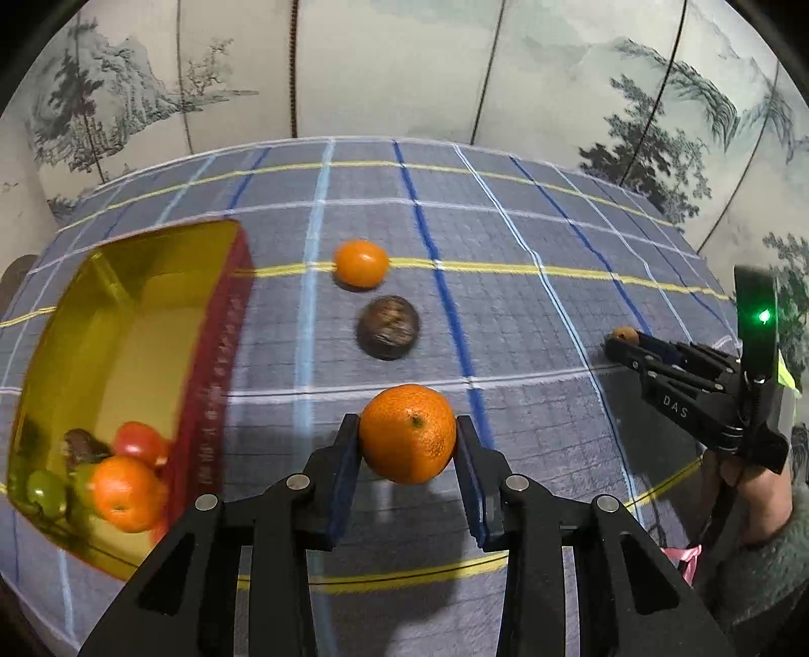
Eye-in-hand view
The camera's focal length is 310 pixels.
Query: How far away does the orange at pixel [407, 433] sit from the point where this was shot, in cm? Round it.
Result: 10
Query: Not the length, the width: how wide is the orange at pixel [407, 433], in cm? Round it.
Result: 3
